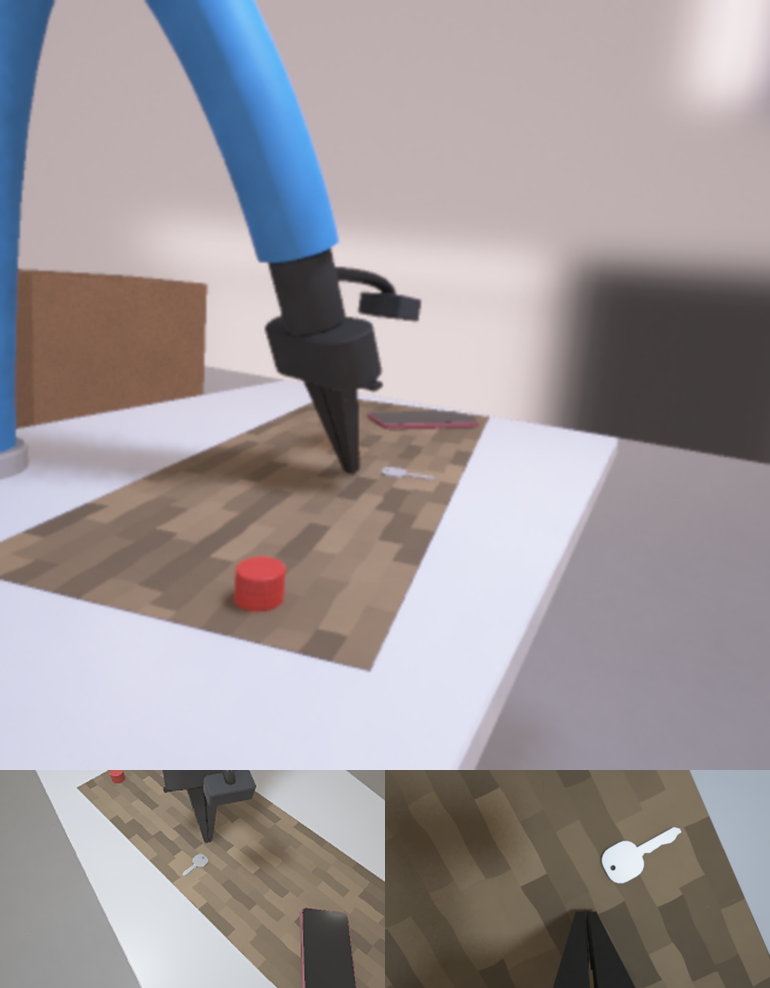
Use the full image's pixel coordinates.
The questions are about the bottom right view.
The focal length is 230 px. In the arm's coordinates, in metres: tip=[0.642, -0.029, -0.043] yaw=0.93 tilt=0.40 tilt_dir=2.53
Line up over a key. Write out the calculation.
Key: pixel (632, 856)
Where the gripper would land: (585, 914)
Gap right in the image ≈ 0.031 m
Gap up in the image ≈ 0.041 m
Image right, in the arm's axes = (cos(yaw), sin(yaw)) = (cos(0.93), sin(0.93)) = (0.598, 0.802)
Image up, in the arm's axes = (-sin(yaw), cos(yaw)) = (-0.802, 0.598)
Move = gap right × image right + gap up × image up = 0.031 × (0.598, 0.802) + 0.041 × (-0.802, 0.598) = (-0.014, 0.049) m
New position = tip + move = (0.642, -0.029) + (-0.014, 0.049) = (0.628, 0.020) m
Distance to move = √((-0.014)² + 0.049²) = 0.051 m
Lined up to begin with (within 0.02 m)? 0.051 ≥ 0.02, so no
